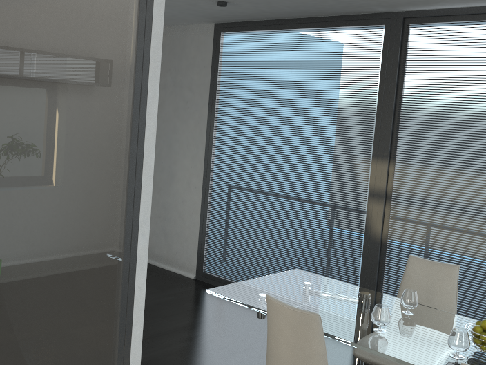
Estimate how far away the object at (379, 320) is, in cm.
318.2
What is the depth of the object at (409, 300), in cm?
351.3
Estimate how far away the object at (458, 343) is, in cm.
289.8
